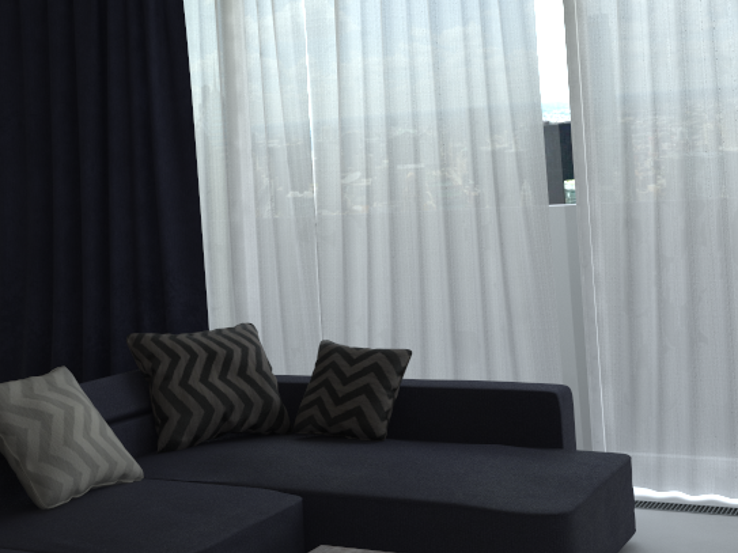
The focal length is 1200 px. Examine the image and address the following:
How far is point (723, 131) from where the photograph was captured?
4.71 meters

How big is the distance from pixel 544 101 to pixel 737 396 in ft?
4.65

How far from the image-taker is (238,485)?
4.10 meters

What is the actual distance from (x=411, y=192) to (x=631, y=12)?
4.07 feet

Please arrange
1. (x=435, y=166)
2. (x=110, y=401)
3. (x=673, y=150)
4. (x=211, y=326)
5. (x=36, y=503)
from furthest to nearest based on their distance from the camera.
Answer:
(x=211, y=326), (x=435, y=166), (x=673, y=150), (x=110, y=401), (x=36, y=503)

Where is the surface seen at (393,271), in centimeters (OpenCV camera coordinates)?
(11, -3, 539)

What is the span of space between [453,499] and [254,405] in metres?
1.21

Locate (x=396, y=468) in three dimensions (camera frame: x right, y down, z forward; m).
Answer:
(0.09, 0.63, 4.13)

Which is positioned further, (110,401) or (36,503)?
(110,401)

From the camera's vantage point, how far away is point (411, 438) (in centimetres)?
474

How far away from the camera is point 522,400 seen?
4.53 m

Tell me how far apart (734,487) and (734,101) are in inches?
58.1

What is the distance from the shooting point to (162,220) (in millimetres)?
5829

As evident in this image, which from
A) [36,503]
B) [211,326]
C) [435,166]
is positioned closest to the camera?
[36,503]

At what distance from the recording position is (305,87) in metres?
5.54

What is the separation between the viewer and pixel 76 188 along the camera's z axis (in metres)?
6.13

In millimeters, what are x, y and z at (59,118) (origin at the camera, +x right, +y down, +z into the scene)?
(-1596, -806, 6050)

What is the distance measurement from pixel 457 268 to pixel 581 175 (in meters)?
0.66

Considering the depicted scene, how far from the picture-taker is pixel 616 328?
4996mm

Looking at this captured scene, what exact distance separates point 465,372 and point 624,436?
2.34ft

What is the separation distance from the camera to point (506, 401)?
4.56 m

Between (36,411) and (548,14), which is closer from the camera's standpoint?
(36,411)
